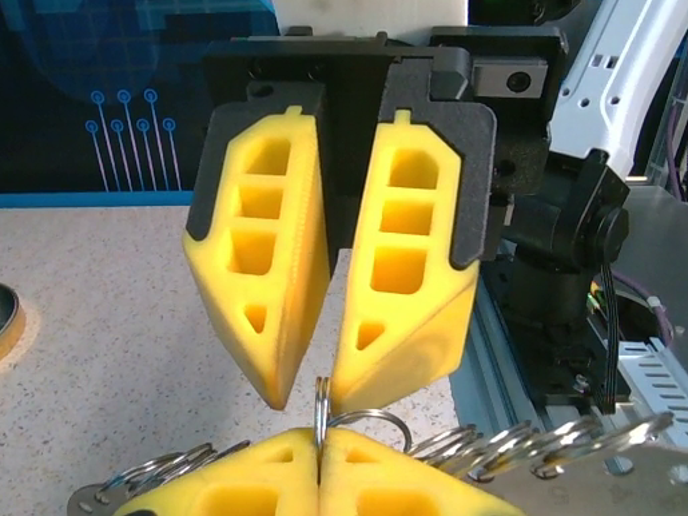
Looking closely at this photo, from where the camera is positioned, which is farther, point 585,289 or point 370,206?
point 585,289

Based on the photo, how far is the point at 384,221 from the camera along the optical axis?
0.112 metres

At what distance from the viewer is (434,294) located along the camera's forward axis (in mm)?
101

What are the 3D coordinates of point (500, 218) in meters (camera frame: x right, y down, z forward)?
(0.047, -0.012, 0.160)

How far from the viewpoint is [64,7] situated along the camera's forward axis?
24.65 inches

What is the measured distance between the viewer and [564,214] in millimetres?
362

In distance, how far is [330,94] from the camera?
137mm

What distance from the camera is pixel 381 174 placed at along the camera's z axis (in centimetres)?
11.2

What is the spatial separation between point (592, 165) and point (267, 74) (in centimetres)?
28.5

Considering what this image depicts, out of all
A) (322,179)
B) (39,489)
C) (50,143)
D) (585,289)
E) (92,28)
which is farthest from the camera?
(50,143)

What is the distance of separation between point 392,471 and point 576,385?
35.1 centimetres

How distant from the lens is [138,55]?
0.655 meters

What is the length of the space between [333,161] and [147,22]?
1.982 ft

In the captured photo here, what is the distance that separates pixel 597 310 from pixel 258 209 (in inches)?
16.76

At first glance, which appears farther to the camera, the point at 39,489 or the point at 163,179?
the point at 163,179

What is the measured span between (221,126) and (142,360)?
347mm

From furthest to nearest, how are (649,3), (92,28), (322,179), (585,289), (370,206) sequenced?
1. (92,28)
2. (585,289)
3. (649,3)
4. (322,179)
5. (370,206)

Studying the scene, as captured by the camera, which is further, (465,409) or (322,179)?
(465,409)

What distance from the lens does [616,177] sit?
1.192 feet

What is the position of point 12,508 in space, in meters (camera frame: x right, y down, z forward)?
(-0.205, 0.155, 0.303)

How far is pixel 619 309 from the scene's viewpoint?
47.9cm

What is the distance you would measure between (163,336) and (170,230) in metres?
0.209

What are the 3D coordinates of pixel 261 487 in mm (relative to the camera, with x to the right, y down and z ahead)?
(-11, 32, 70)
